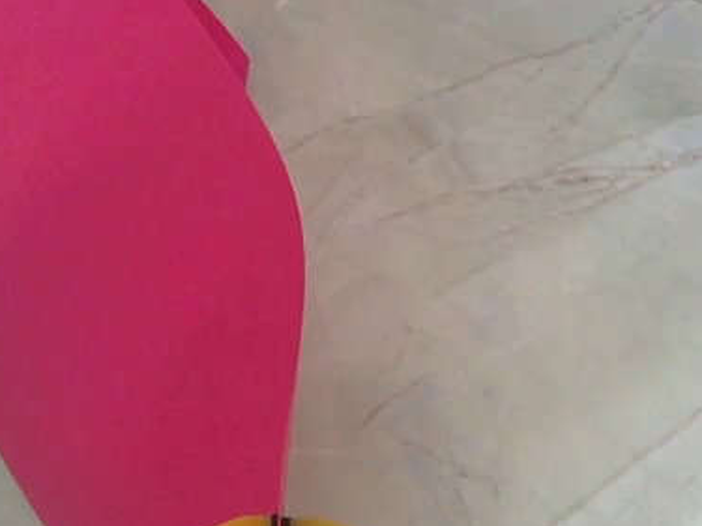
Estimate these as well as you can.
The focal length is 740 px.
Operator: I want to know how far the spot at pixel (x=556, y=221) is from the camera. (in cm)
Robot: That's 15.9 cm.
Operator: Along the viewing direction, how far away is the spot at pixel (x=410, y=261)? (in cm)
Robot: The spot at pixel (x=410, y=261) sits about 15.8 cm away.
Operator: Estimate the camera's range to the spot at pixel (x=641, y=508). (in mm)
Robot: I'd estimate 147 mm.
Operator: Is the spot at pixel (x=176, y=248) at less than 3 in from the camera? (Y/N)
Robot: N
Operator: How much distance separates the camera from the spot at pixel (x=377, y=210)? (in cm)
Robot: Roughly 16.0 cm from the viewpoint.
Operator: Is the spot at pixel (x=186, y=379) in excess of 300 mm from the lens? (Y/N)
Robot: N
